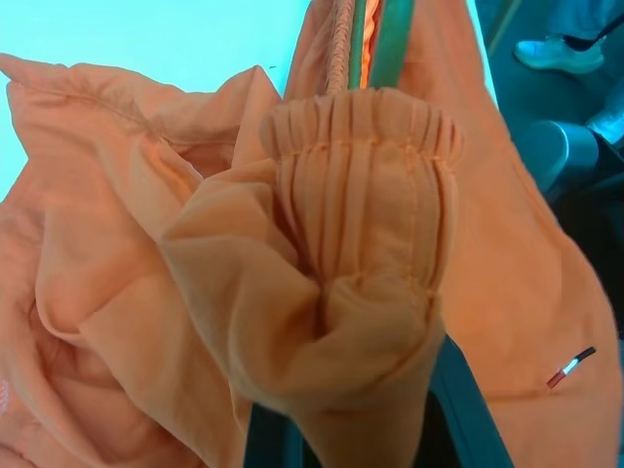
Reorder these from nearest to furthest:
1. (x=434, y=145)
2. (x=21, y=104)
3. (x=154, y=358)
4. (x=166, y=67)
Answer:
1. (x=434, y=145)
2. (x=154, y=358)
3. (x=21, y=104)
4. (x=166, y=67)

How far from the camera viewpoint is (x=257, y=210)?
0.211ft

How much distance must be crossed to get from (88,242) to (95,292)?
0.022m

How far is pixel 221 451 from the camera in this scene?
122mm

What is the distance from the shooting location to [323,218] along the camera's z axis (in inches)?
2.40

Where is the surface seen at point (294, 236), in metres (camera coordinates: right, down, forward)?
(-0.003, 0.000, 0.063)

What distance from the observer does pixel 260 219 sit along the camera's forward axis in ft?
0.209

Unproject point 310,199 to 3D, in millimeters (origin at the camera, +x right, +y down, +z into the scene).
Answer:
(0, -6, 61)

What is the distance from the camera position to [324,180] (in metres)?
0.061

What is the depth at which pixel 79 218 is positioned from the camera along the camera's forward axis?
16.0 centimetres

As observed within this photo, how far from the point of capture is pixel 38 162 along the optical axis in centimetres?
17.6

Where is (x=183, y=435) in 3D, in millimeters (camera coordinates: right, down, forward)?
(-41, 64, 123)

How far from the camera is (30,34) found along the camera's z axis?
0.901 feet

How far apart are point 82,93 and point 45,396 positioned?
0.444 ft

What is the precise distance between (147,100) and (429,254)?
0.163 meters

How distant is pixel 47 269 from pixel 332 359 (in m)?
0.137

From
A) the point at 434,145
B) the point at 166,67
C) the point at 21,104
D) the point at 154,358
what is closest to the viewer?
the point at 434,145

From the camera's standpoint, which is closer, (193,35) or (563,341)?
(563,341)

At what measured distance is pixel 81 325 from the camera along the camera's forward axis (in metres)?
0.139

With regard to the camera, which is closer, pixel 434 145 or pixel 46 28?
pixel 434 145

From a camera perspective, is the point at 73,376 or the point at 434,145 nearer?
the point at 434,145

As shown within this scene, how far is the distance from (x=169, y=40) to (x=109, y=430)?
0.258 metres

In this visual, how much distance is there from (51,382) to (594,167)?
1.557 feet
